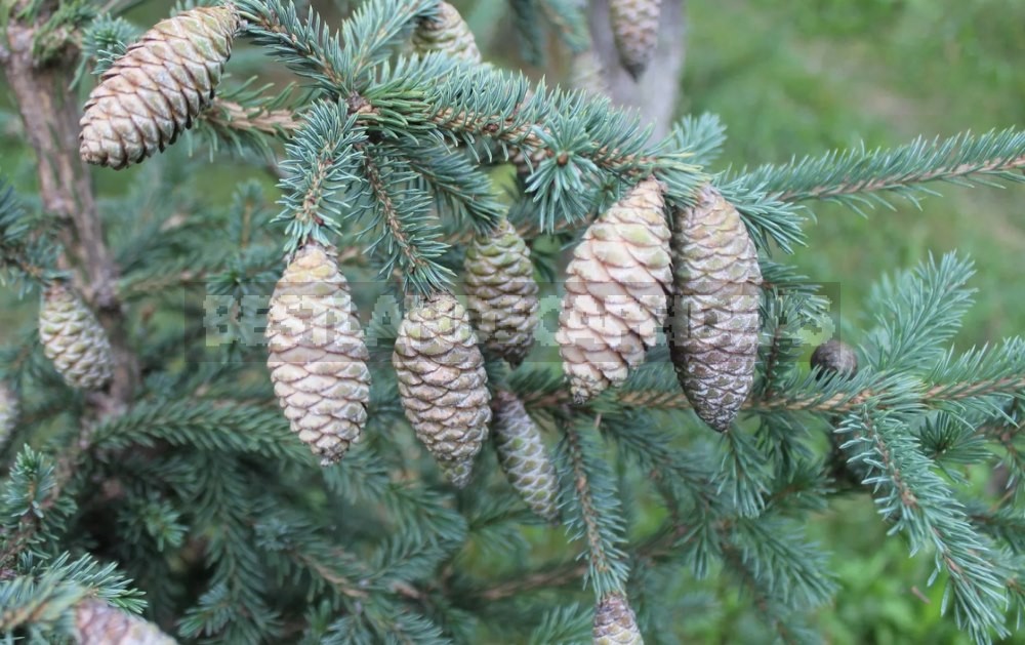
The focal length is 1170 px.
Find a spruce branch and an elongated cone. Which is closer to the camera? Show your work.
Spruce branch: at (593, 510), depth ≈ 34.2 cm
Elongated cone: at (713, 309), depth ≈ 28.9 cm
Depths: 28.9 < 34.2
Closer: elongated cone
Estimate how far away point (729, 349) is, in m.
0.290
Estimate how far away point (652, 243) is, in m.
0.277
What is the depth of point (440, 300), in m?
0.302
